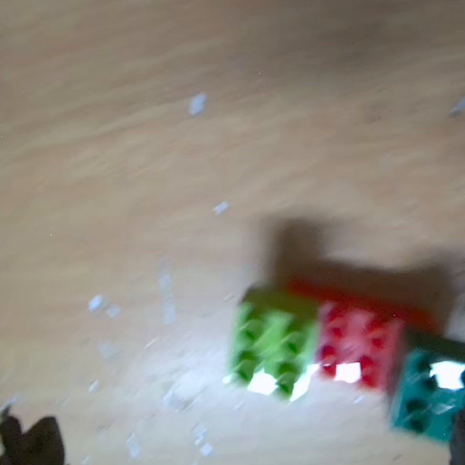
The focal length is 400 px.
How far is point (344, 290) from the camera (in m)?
0.179
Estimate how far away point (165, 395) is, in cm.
21.0
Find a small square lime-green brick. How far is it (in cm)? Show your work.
Pixel: (278, 319)
Edges: (234, 336), (315, 351)
Span in pixels = sqrt((315 - 234)^2 + (351 - 336)^2) = 82 px
True span: about 3.0 cm
Depth = focal length * true span / span in pixels = 400 * 3.0 / 82 = 14.6 cm
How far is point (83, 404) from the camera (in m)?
0.223
